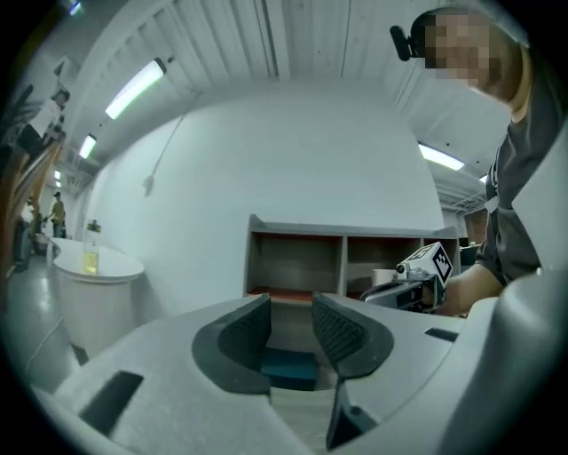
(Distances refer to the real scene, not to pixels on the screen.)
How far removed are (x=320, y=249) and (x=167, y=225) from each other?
87.2cm

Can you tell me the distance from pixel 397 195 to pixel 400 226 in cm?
15.5

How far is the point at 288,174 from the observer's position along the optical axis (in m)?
0.633

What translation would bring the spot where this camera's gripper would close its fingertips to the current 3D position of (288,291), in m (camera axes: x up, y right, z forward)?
(-0.182, -0.002, 0.359)

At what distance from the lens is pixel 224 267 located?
0.569 meters

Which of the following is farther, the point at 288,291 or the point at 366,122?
the point at 366,122

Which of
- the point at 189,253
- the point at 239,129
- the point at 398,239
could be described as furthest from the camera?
the point at 239,129

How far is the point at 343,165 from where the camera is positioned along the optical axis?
61.3 cm

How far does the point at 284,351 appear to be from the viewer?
0.444 meters

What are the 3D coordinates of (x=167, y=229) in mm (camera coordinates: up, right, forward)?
(-14, -716, 645)

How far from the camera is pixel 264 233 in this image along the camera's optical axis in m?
0.446

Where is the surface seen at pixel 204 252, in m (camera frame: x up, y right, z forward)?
(-0.125, -0.405, 0.592)

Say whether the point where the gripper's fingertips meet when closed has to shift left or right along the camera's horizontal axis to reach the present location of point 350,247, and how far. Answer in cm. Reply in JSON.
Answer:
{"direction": "right", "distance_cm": 25.0}

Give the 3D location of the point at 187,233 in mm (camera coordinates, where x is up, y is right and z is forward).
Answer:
(-31, -535, 625)

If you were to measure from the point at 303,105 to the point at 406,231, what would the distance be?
1010 millimetres

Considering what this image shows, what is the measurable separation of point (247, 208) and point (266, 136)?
18.31 inches

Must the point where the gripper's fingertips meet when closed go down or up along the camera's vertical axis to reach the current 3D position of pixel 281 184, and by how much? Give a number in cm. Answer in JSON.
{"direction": "up", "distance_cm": 26.0}

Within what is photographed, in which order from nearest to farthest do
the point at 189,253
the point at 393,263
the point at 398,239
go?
the point at 398,239
the point at 393,263
the point at 189,253

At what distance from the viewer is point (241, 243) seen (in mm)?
584

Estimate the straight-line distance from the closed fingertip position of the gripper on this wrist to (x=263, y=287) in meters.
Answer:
0.432

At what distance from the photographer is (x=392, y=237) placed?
38.9cm

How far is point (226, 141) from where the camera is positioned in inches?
28.82

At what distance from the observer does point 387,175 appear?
0.575 metres

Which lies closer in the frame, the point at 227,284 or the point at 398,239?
the point at 398,239

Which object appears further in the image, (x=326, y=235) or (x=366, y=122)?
(x=366, y=122)

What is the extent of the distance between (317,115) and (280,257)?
2.901 ft

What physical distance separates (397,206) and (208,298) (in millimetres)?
1012
